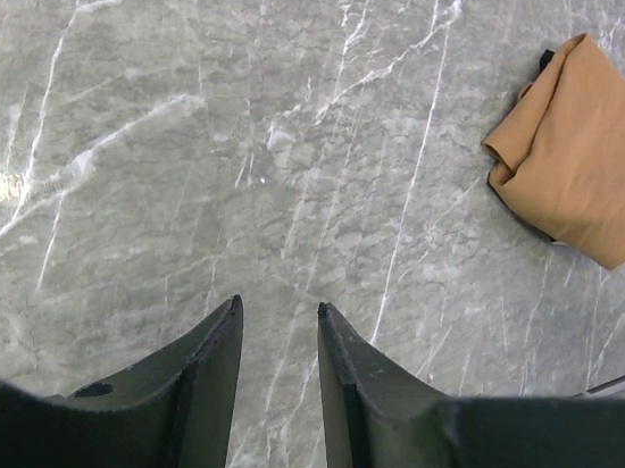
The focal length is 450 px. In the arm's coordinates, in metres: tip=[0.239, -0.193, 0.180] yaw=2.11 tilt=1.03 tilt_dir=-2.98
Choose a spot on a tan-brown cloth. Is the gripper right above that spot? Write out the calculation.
Tan-brown cloth: pixel (577, 147)
Where the gripper would land: (154, 293)
Offset right in the picture ≈ 0.393 m
Offset up in the picture ≈ 0.144 m
Picture right, in the arm's axes = (cos(yaw), sin(yaw)) = (cos(2.11), sin(2.11)) = (-0.513, 0.858)
Picture up, in the arm's axes = (-sin(yaw), cos(yaw)) = (-0.858, -0.513)
Move = offset right × picture right + offset up × picture up = 0.393 × (-0.513, 0.858) + 0.144 × (-0.858, -0.513) = (-0.325, 0.263) m
New position = tip + move = (0.239, -0.193) + (-0.325, 0.263) = (-0.086, 0.070) m
Length of the move = √((-0.325)² + 0.263²) = 0.418 m
Lined up (within 0.02 m)? 0.418 ≥ 0.02, so no
